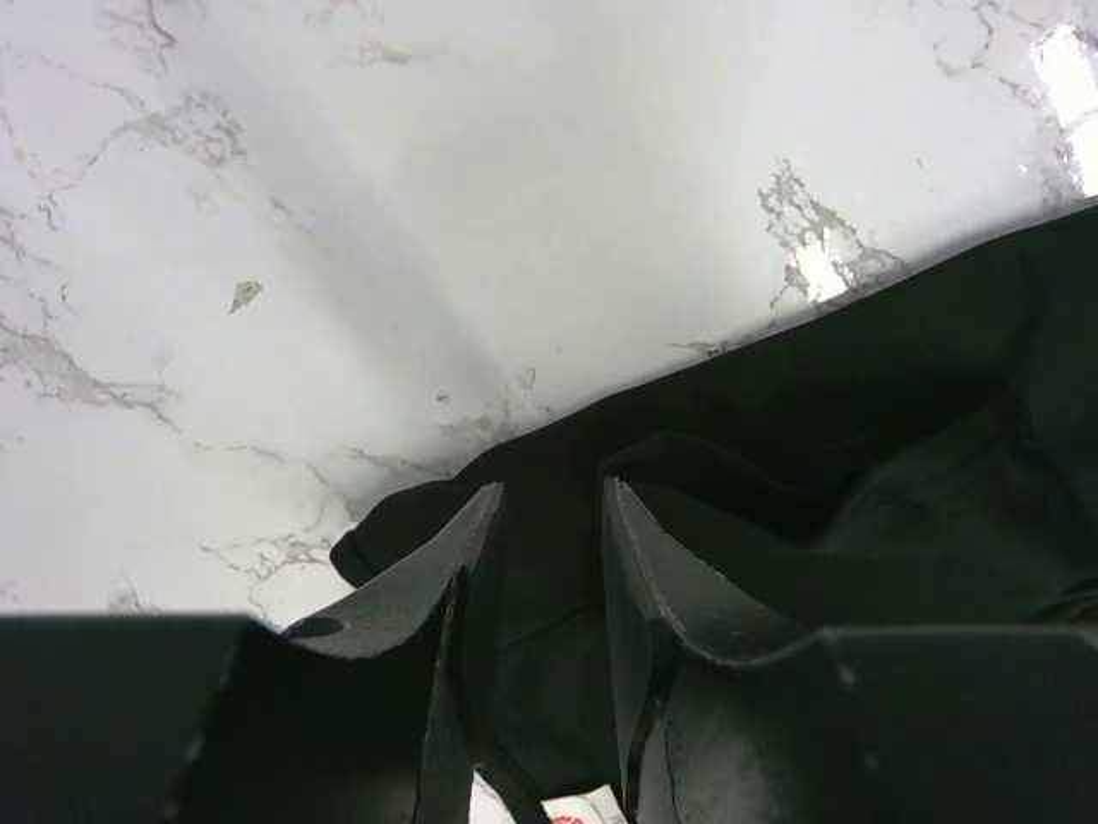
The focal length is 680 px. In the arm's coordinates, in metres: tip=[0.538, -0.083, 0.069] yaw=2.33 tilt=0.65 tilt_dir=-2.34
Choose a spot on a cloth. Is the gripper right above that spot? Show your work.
Cloth: at (858, 431)
Spot straight below the gripper: (558, 441)
Gap right in the image ≈ 0.085 m
Gap up in the image ≈ 0.005 m
Image right, in the arm's axes = (cos(yaw), sin(yaw)) = (cos(2.33), sin(2.33)) = (-0.688, 0.725)
Image up, in the arm's axes = (-sin(yaw), cos(yaw)) = (-0.725, -0.688)
Move = gap right · image right + gap up · image up = 0.085 · (-0.688, 0.725) + 0.005 · (-0.725, -0.688) = (-0.062, 0.058) m
Goal = tip + move = (0.538, -0.083) + (-0.062, 0.058) = (0.476, -0.025) m
Length of the move = √((-0.062)² + 0.058²) = 0.085 m
Lined up (within 0.02 m)? 0.085 ≥ 0.02, so no
